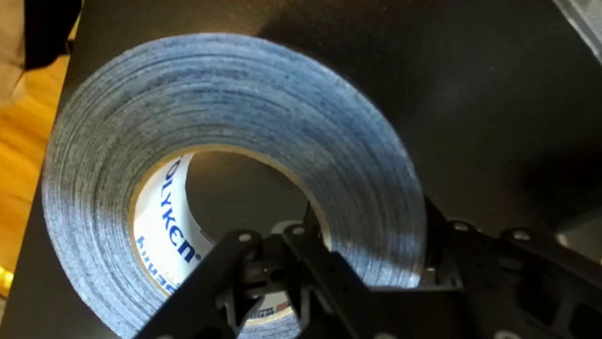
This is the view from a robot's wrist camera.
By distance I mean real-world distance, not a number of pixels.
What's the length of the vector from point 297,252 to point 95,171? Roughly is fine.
9 cm
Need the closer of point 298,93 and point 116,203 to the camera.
point 298,93
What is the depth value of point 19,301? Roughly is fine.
41 cm
